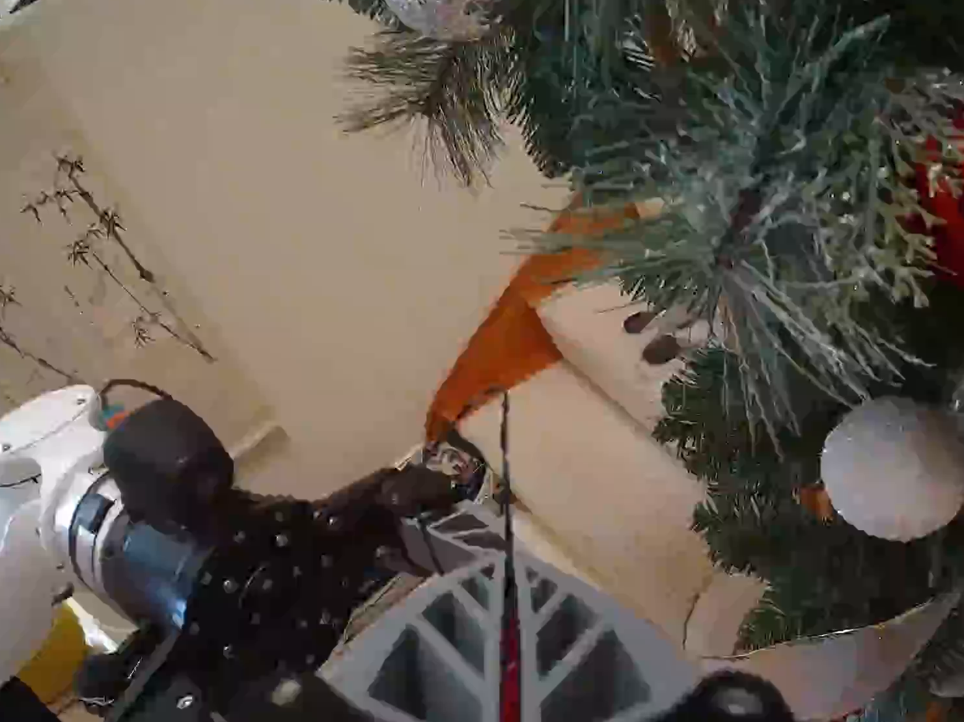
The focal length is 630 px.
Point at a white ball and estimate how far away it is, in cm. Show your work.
Pixel: (893, 464)
Edge pixels: (873, 535), (917, 403)
Apparent size = √((917 - 873)² + (535 - 403)²) = 139 px
Real size ≈ 6.4 cm
Depth = focal length × real size / apparent size = 630 × 6.4 / 139 = 29.0 cm
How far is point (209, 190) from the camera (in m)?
1.374
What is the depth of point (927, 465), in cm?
26.2
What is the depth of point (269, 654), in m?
0.227
